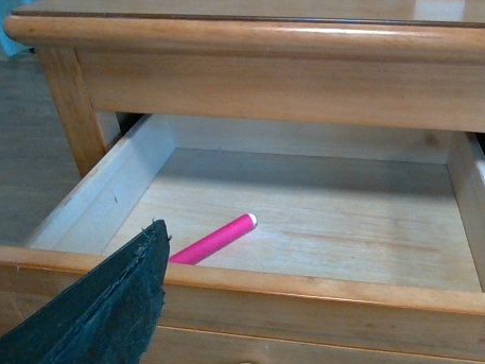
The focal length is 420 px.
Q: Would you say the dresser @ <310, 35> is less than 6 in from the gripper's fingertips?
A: no
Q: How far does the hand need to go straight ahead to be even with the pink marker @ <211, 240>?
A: about 8.2 in
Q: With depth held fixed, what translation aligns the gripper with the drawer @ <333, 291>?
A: right by 0.4 in / down by 4.4 in
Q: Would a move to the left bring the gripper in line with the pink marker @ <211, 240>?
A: yes
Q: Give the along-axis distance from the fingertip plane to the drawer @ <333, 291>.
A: about 2.9 in
